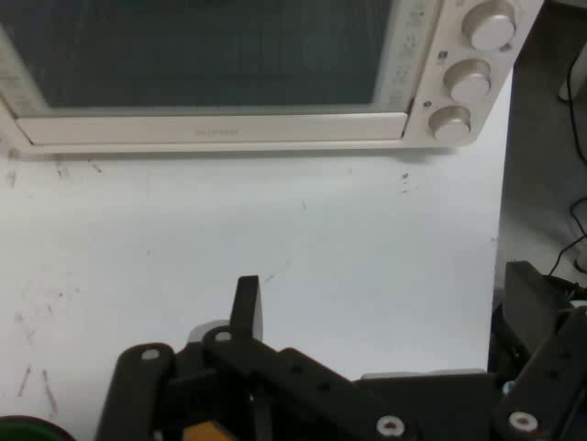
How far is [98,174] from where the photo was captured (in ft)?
2.02

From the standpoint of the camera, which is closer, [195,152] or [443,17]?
[443,17]

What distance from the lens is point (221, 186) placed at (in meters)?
0.61

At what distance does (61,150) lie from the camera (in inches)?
23.21

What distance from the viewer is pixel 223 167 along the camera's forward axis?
2.028 feet

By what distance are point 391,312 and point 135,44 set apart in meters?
0.35

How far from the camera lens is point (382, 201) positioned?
0.60 metres

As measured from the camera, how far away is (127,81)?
1.683ft

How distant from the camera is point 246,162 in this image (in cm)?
62.1

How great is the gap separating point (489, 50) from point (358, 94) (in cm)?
12.3

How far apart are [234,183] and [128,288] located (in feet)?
0.51

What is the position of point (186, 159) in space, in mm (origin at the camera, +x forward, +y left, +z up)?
(623, 121, 68)

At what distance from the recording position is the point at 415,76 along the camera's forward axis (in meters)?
0.52

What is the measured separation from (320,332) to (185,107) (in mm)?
262

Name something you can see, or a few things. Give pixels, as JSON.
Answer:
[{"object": "green bowl", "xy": [23, 428]}]

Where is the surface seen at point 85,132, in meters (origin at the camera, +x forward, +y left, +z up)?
(0.579, 0.216, 0.090)

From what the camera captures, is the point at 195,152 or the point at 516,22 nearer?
the point at 516,22
